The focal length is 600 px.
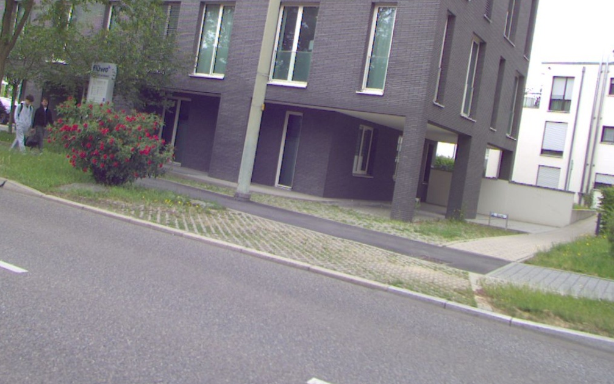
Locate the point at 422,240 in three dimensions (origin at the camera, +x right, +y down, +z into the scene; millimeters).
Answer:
(2465, 985, 13347)

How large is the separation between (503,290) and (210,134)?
1669 centimetres

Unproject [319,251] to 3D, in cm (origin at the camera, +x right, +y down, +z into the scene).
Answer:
(17, 86, 927)

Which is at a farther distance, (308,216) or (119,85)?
(119,85)

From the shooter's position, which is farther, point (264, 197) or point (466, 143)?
point (466, 143)

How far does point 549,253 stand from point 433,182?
15873 mm

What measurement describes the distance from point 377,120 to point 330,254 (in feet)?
43.5

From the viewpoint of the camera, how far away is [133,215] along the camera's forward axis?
9640mm

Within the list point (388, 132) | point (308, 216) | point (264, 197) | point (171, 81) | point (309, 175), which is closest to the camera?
point (308, 216)

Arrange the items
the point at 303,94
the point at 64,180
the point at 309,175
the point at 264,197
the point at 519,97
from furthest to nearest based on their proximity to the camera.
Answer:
the point at 519,97 > the point at 309,175 > the point at 303,94 > the point at 264,197 > the point at 64,180

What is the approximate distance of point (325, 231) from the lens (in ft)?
39.4

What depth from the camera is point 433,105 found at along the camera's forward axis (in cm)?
1799

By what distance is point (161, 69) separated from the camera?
19965 millimetres

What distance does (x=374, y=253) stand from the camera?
1052 cm

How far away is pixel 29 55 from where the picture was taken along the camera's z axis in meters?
22.5

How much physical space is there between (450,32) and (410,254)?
9772 millimetres

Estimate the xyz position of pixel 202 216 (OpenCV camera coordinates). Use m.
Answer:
(-1.89, 0.42, 10.79)

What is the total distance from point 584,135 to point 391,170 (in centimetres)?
1966

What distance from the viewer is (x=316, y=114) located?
820 inches

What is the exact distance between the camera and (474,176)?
22660 mm

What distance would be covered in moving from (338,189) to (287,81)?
4.13 metres

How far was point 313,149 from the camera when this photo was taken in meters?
20.9

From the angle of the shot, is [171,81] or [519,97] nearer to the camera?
[171,81]
